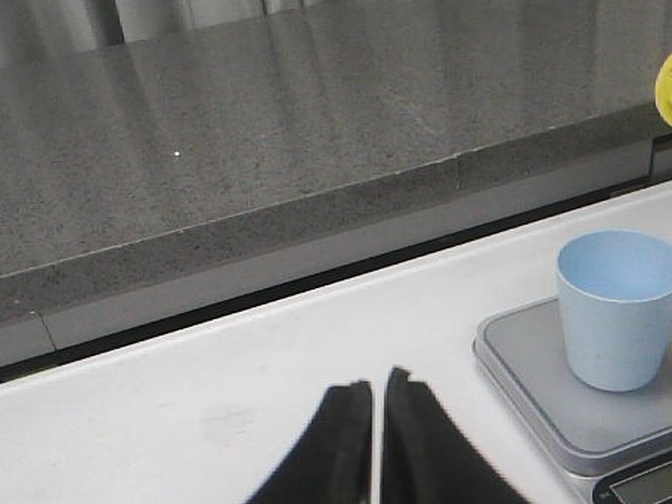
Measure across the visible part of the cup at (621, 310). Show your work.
Real span ≈ 10.1 cm
Edge pixels: (621, 231), (621, 390)
Span in pixels = 390 - 231 = 159 px
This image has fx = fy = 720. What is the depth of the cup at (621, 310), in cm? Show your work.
Depth = focal length * real span / span in pixels = 720 * 10.1 / 159 = 45.7 cm
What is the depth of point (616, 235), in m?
0.463
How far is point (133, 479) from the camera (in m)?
0.498
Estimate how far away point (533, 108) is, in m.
0.703
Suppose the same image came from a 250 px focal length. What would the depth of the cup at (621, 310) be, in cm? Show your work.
Depth = focal length * real span / span in pixels = 250 * 10.1 / 159 = 15.9 cm
